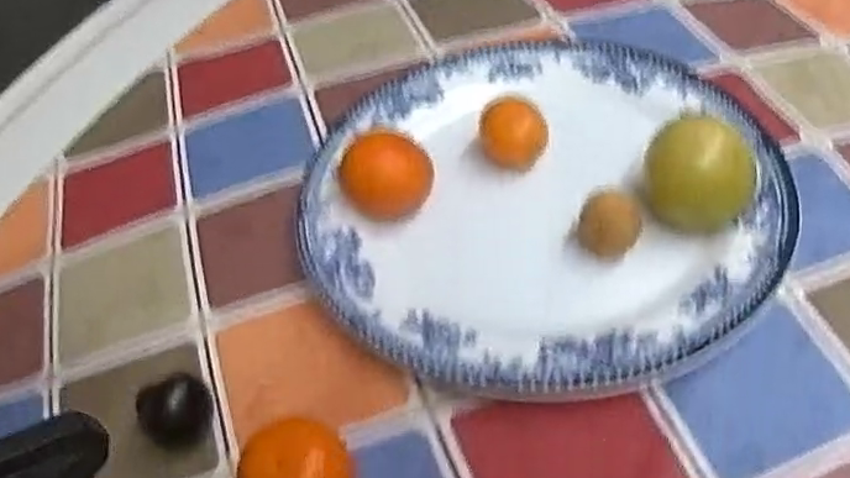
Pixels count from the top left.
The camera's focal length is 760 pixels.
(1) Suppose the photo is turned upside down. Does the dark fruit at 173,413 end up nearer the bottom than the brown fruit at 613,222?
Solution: no
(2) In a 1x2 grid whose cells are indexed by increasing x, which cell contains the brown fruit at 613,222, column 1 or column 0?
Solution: column 1
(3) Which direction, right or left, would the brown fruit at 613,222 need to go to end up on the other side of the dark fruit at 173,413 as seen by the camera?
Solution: left
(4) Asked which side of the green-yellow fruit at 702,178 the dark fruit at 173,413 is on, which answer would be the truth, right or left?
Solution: left
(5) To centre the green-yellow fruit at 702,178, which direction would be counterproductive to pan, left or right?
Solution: left
